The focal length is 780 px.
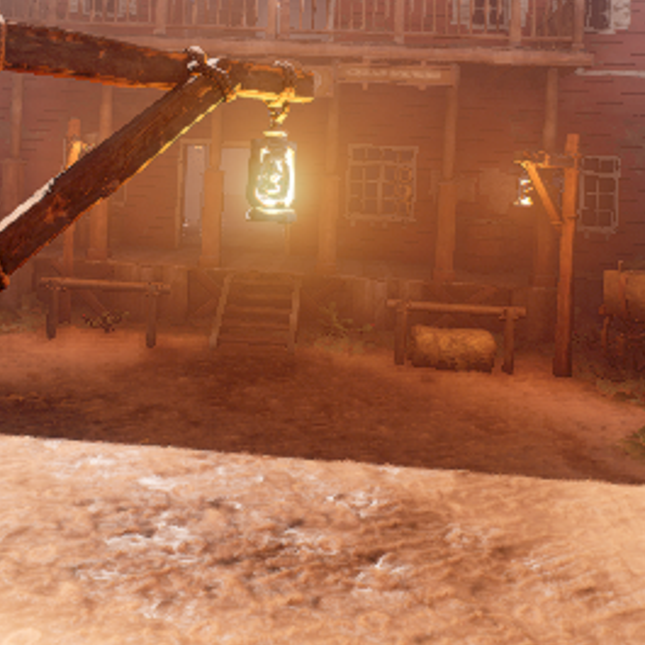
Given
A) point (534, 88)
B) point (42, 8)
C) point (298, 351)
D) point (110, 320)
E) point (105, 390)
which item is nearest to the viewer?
point (105, 390)

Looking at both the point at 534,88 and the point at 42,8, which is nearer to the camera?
the point at 42,8

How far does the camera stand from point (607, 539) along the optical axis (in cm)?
638

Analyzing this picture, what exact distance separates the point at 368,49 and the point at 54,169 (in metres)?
7.52

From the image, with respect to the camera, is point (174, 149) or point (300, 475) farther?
point (174, 149)

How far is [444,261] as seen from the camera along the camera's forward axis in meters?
13.3

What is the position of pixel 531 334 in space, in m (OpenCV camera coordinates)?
(3.44, 0.07, 13.44)

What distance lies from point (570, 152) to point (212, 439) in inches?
253

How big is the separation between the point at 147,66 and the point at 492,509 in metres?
4.94

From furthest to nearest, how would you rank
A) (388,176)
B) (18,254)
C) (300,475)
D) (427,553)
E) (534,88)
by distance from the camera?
(388,176) > (534,88) > (300,475) > (427,553) > (18,254)

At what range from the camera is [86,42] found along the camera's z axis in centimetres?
283

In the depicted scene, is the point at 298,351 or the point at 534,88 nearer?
the point at 298,351

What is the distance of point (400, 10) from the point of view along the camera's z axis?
1219 cm

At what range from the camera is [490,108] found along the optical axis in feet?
50.8

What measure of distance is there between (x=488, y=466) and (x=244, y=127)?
1005 cm

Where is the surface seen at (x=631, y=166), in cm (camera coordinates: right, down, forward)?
(614, -322, 1565)

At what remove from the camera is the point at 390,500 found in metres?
6.80

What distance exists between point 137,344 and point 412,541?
6.68 metres

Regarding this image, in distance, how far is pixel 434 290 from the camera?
13333 millimetres

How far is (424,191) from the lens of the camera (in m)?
15.8

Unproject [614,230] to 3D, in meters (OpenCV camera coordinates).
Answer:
(5.77, -1.97, 15.80)

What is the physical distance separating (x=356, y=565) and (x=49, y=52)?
13.4 feet

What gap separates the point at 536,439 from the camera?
8.63m
